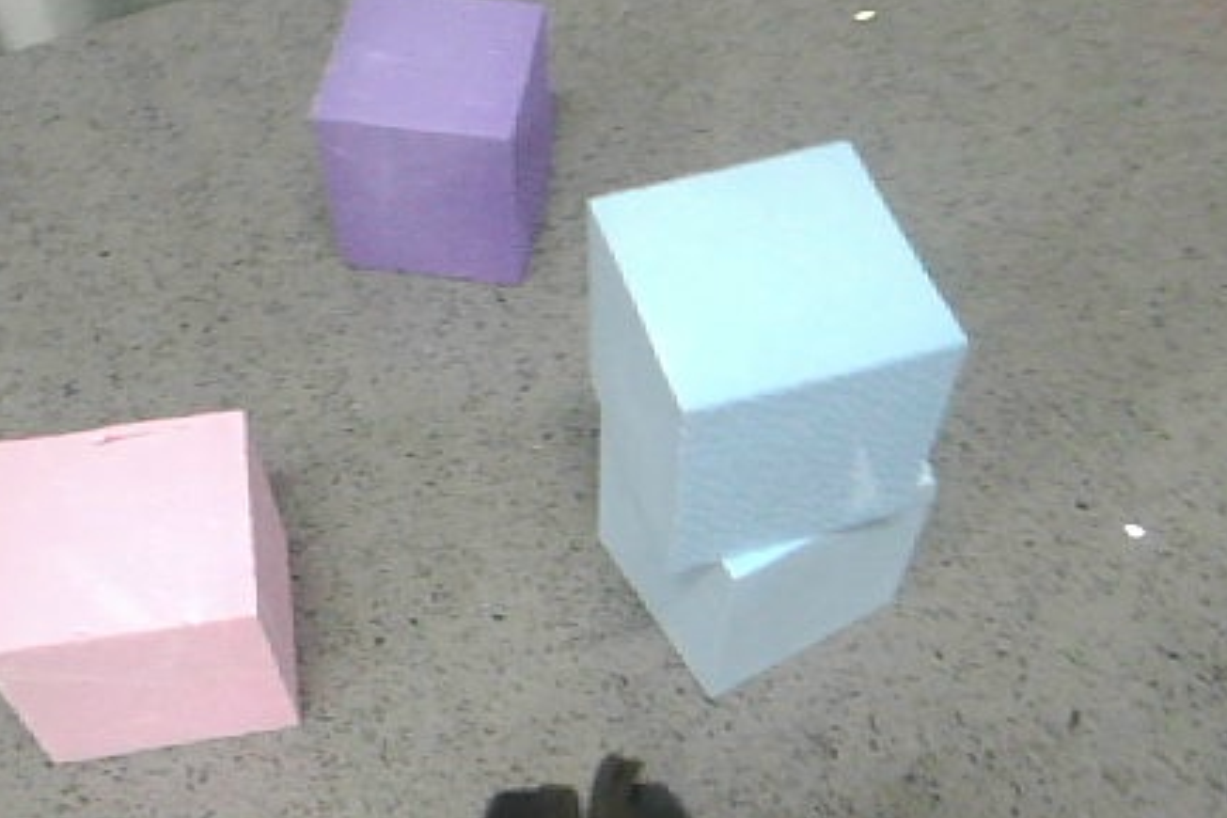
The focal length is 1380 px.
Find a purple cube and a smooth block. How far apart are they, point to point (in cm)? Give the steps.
Purple cube: pixel (430, 114), depth ≈ 39.7 cm
Smooth block: pixel (131, 627), depth ≈ 30.8 cm
Difference in the image plane ≈ 15.3 cm
Depth difference = 39.7 − 30.8 = 8.9 cm
Total distance = √(difference in the image plane² + depth difference²) = √(15.3² + 8.9²) = 17.7 cm
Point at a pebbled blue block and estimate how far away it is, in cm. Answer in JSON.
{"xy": [737, 613], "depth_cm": 32.9}
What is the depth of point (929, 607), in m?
0.377
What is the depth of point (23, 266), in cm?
44.9
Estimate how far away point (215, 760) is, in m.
0.355
